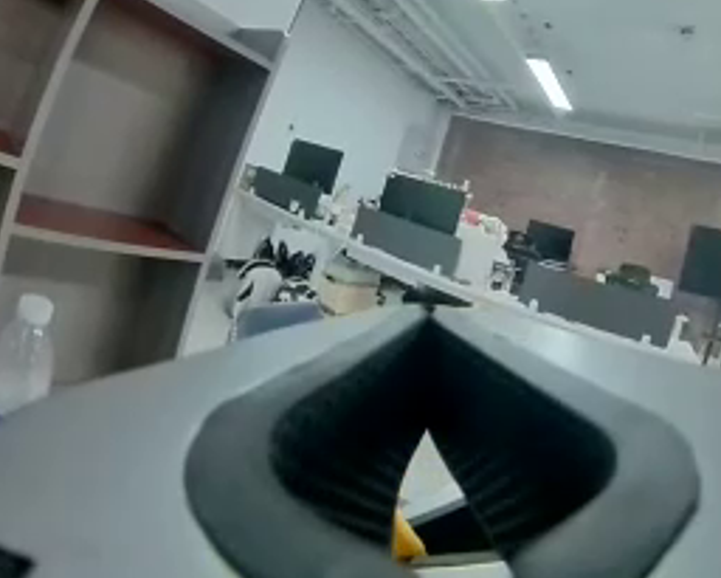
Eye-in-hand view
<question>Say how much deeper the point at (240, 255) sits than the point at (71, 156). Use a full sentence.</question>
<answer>How much farther the point at (240, 255) is than the point at (71, 156) from the camera: 10.4 feet.</answer>
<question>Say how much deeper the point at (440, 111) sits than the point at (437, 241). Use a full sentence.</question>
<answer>How much farther the point at (440, 111) is than the point at (437, 241) from the camera: 6.9 feet.</answer>
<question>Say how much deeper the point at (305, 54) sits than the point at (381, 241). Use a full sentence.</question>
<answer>How much farther the point at (305, 54) is than the point at (381, 241) from the camera: 2.0 feet.</answer>
